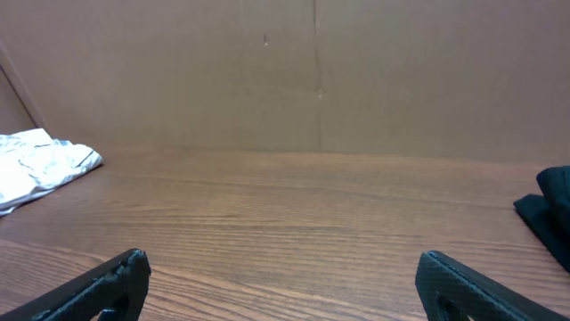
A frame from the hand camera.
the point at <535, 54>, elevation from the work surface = 19.1 cm
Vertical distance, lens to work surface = 26.2 cm
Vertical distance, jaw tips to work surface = 19.1 cm
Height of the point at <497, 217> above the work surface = 0.0 cm
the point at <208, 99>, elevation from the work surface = 12.4 cm
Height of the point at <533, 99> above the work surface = 11.8 cm
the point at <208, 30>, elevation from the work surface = 26.8 cm
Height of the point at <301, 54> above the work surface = 21.0 cm
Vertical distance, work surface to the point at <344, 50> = 21.3 cm
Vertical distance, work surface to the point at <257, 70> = 18.4 cm
